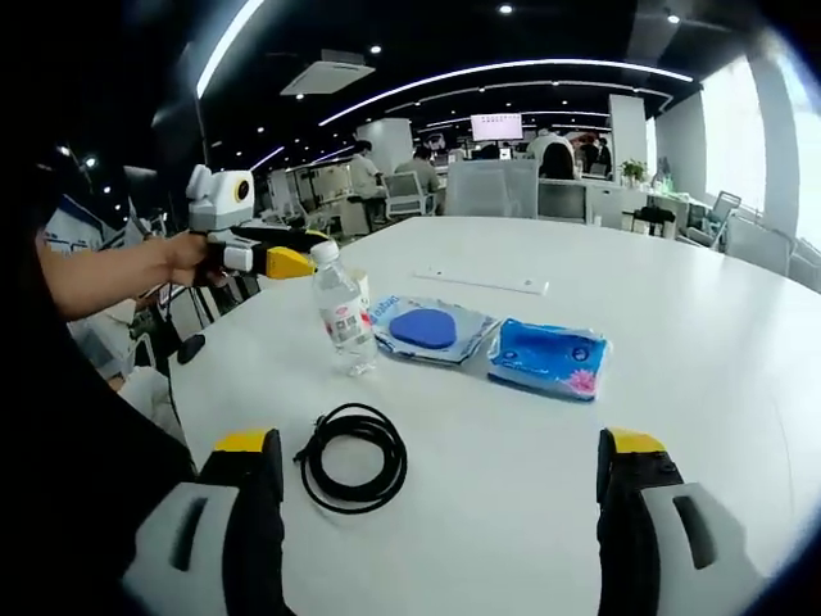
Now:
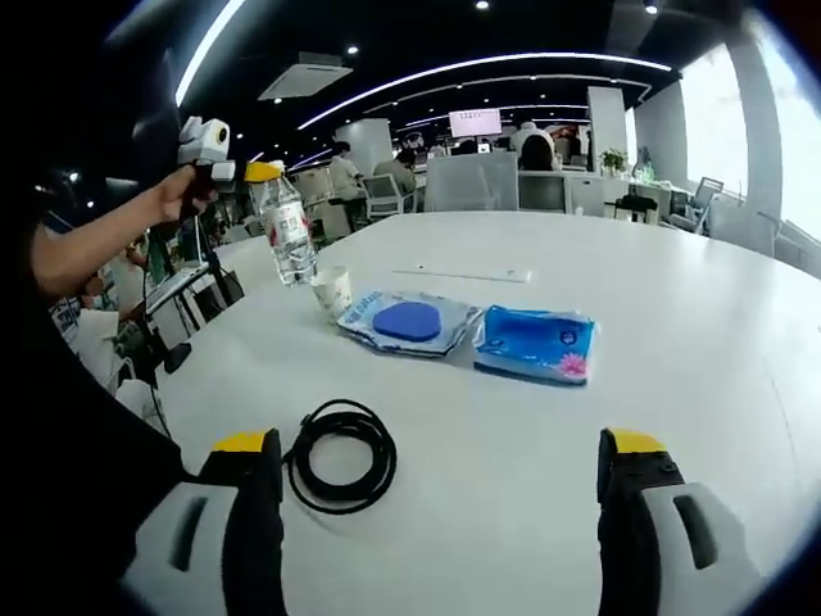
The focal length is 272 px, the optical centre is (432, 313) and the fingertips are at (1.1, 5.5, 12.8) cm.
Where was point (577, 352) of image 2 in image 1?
[588, 368]
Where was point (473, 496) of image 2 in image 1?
[480, 501]
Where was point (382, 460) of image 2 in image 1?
[393, 463]
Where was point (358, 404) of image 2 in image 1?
[371, 409]
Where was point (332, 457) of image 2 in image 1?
[345, 458]
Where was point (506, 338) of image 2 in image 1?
[519, 351]
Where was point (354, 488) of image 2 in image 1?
[365, 489]
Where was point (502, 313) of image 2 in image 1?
[517, 327]
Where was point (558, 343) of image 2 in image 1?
[570, 359]
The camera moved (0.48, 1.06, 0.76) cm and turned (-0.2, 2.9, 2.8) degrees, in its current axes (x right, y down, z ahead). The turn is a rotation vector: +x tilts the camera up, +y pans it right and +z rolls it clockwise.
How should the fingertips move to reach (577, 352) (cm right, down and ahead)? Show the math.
Match in image 1: (588, 368)
Lens distortion: too large to triangulate
Depth ≈ 28.5 cm
Right of the camera ≈ 17.1 cm
Down from the camera ≈ 4.5 cm
From the fingertips = (right, down, depth) - fingertips = (17.1, 4.5, 28.5) - (1.1, 5.5, 12.8) = (16.0, -1.0, 15.7) cm
Between the fingers? no
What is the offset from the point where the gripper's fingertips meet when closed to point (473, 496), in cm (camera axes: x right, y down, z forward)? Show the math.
Match in image 1: (480, 501)
Lens distortion: too large to triangulate
Depth ≈ 19.2 cm
Right of the camera ≈ 3.6 cm
Down from the camera ≈ 15.5 cm
From the fingertips = (right, down, depth) - fingertips = (3.6, 15.5, 19.2) - (1.1, 5.5, 12.8) = (2.5, 10.0, 6.4) cm
Between the fingers? no
